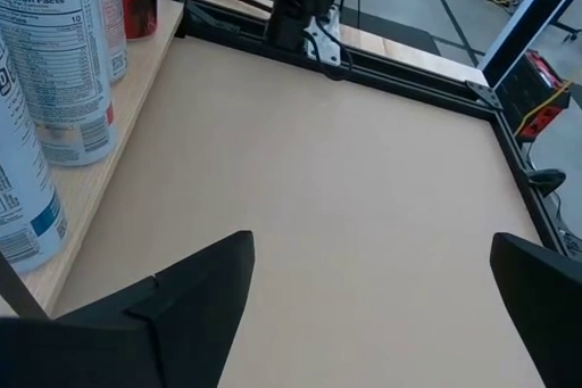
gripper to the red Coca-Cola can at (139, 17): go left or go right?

left

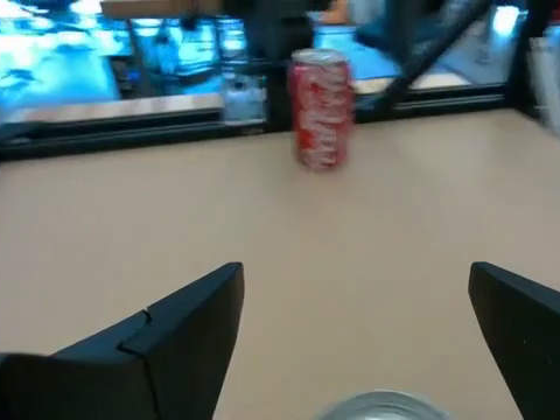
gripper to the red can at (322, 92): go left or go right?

left

